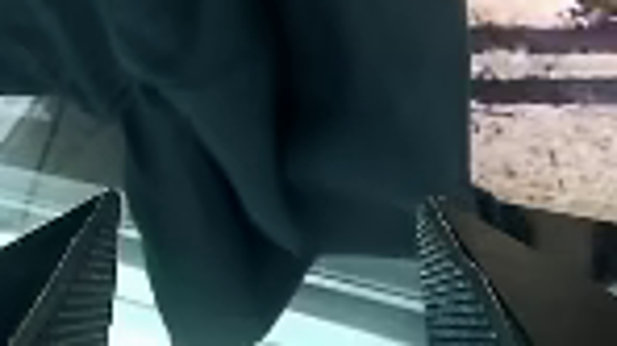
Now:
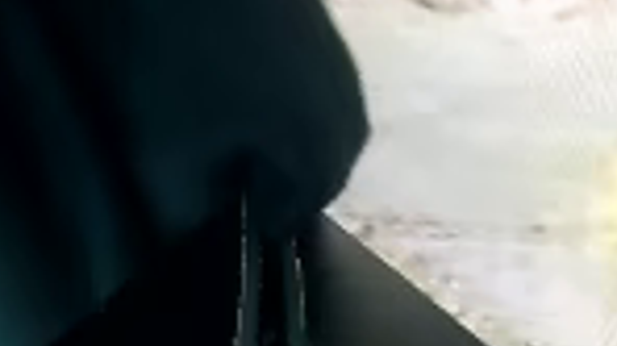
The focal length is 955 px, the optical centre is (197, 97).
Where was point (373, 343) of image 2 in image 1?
on the gripper
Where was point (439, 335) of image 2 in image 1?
on the gripper
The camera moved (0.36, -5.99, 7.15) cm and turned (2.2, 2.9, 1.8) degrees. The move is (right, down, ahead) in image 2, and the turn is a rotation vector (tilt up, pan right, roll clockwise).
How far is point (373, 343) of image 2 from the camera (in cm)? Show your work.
In image 1: it moves with the camera, so can't triangulate
Depth by eye ≈ 11.5 cm
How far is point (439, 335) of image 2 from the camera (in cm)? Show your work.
In image 1: it moves with the camera, so can't triangulate
Depth by eye ≈ 11.6 cm
